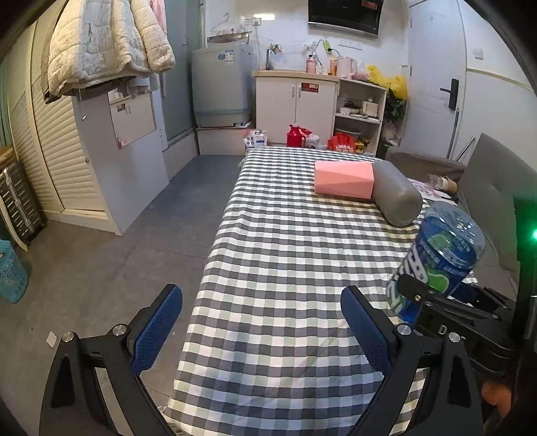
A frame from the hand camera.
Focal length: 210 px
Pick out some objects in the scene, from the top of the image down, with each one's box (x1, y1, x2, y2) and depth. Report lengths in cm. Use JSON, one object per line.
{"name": "washing machine", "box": [192, 35, 254, 128], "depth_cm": 140.5}
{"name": "pink electric kettle", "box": [337, 56, 357, 79], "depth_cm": 133.4}
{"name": "yellow plastic bag", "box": [368, 65, 408, 100], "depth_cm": 126.4}
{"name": "white cabinet", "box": [256, 76, 338, 144], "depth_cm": 153.5}
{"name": "white cabinet", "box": [335, 78, 388, 156], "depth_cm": 171.4}
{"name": "white cabinet", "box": [110, 93, 156, 148], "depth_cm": 92.8}
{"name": "red thermos", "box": [287, 124, 306, 148], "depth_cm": 144.4}
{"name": "pink box", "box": [315, 161, 374, 200], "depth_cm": 29.2}
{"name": "gray cylinder", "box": [372, 161, 423, 227], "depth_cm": 24.4}

